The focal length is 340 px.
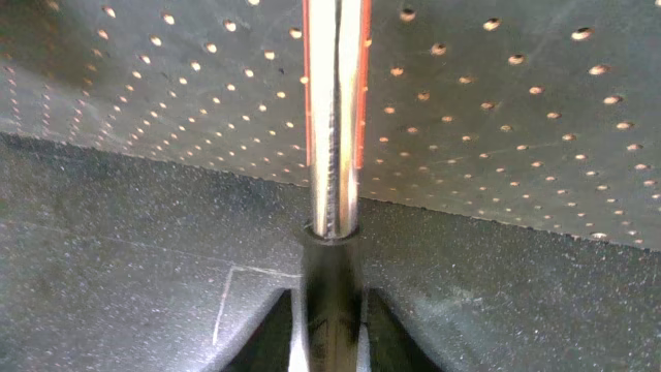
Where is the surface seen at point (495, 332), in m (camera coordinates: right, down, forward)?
(0.115, 0.099, 0.232)

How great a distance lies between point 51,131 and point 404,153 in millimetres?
293

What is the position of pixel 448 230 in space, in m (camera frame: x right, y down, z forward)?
(0.089, 0.031, 0.250)

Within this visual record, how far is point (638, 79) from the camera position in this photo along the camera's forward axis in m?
0.108

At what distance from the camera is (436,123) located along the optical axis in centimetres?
15.4

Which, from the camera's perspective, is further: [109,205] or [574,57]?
[109,205]

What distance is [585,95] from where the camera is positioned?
0.119 meters

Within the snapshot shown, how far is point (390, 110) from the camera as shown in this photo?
15.3 cm

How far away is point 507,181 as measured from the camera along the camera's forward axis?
0.189m

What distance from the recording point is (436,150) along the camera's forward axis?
0.577 feet

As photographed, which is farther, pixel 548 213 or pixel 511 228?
pixel 511 228

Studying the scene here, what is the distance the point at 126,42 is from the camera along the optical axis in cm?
15.1

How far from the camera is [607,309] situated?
0.748ft

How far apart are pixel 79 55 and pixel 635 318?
0.369 m

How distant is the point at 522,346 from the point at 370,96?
20.3 centimetres

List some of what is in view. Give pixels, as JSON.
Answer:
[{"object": "steel shaft", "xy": [333, 124]}]

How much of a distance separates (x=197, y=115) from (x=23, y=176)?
0.221m

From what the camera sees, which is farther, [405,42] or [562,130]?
[562,130]
